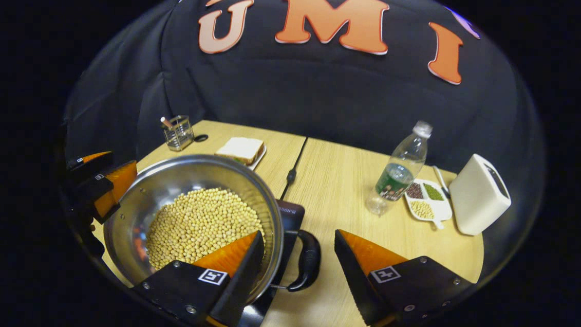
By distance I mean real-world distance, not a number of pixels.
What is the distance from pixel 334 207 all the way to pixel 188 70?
0.877m

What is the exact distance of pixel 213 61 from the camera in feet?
1.899

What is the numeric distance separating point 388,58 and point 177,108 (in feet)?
3.135

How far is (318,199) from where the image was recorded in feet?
1.189

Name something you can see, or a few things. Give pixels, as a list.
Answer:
- black induction cooktop (291, 214)
- glass holder (179, 132)
- wooden table (337, 179)
- white box (481, 195)
- steel pot (136, 205)
- plate (257, 161)

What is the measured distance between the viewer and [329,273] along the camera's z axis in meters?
0.210

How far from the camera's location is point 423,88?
1.267 feet

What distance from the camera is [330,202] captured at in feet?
1.163

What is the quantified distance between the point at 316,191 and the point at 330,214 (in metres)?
0.077

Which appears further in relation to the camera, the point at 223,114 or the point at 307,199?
the point at 223,114

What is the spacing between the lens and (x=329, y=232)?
0.931ft

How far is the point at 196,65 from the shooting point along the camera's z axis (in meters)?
0.575

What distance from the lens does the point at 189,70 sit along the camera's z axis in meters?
0.582

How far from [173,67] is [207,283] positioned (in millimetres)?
946

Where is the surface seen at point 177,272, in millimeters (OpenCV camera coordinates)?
(-63, 66, 57)

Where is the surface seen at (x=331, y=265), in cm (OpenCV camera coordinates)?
(6.7, 18.6, 22.4)

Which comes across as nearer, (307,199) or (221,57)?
(307,199)
